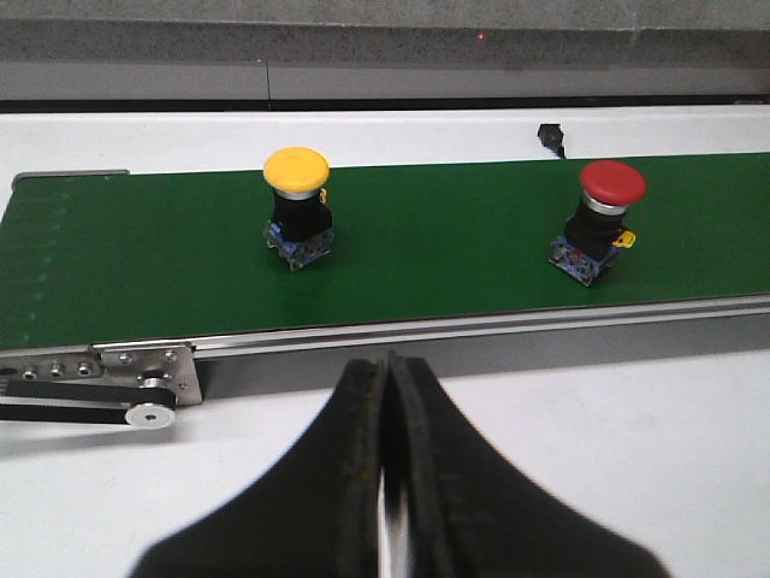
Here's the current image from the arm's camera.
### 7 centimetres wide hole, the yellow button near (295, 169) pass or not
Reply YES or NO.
YES

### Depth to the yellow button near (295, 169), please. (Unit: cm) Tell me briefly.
33.9 centimetres or so.

